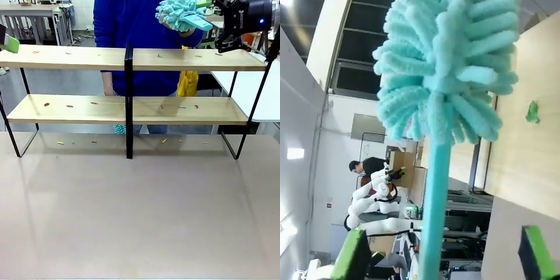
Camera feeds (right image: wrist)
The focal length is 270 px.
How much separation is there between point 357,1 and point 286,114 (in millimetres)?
3439

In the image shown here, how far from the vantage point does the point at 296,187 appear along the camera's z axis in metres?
4.773

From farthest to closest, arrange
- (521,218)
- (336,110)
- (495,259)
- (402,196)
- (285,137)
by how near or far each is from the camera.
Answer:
1. (336,110)
2. (285,137)
3. (402,196)
4. (495,259)
5. (521,218)

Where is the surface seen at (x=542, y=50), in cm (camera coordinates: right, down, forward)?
(12.4, -9.4, 24.8)

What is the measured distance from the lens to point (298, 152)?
178.35 inches

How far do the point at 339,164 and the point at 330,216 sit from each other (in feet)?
4.122

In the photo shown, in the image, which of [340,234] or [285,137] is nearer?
[285,137]

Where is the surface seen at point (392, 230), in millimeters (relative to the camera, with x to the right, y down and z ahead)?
(-242, 777, 2234)

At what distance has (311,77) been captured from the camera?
4552 millimetres

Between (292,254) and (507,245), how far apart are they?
15.904ft

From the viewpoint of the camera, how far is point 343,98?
19.254 feet

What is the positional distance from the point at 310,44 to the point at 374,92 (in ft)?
6.103

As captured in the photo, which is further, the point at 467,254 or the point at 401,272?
the point at 401,272

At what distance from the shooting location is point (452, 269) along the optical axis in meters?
2.334

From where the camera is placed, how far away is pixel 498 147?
0.313 metres

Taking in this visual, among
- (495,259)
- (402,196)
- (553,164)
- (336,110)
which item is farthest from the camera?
(336,110)

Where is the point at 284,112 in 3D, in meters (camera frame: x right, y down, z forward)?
(-1.921, -0.418, 3.502)

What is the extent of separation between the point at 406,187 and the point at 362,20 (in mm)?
4595

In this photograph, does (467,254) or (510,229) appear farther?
(467,254)

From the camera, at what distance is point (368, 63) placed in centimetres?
586.7

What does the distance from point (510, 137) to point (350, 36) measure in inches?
240.90

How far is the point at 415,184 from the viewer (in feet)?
7.646

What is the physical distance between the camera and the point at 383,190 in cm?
233.0
